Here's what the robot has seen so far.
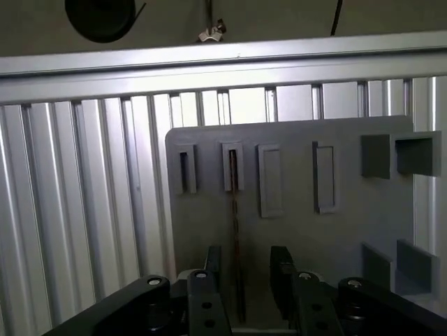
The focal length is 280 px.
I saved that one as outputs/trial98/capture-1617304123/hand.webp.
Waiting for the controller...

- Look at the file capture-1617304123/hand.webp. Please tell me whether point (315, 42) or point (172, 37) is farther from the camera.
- Point (172, 37), I'd say.
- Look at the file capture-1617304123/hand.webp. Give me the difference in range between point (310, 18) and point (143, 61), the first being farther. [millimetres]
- About 769 millimetres further away.
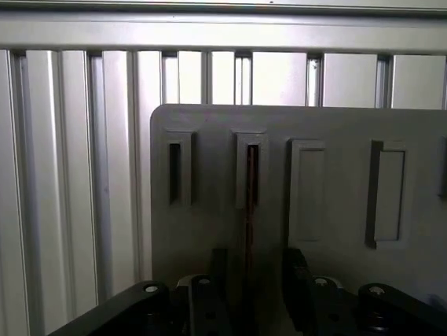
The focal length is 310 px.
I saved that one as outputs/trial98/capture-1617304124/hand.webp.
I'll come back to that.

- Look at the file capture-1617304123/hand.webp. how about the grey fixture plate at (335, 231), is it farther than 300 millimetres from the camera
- No.
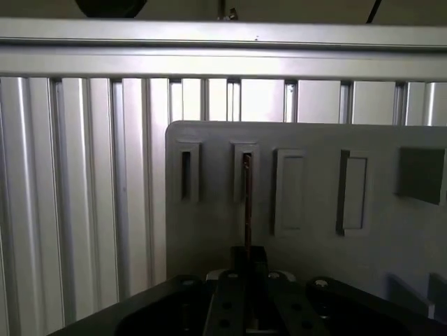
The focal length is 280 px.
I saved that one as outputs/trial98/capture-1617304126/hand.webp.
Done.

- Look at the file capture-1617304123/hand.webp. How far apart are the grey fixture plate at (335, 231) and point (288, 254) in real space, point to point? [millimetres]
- The distance is about 113 millimetres.
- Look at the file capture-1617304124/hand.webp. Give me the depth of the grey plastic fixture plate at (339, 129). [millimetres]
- Approximately 163 millimetres.
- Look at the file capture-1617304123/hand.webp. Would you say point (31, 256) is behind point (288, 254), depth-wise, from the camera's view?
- Yes.
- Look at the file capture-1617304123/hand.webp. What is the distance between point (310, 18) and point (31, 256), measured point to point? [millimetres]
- About 1092 millimetres.
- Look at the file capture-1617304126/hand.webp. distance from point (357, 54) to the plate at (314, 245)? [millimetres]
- 136 millimetres or so.
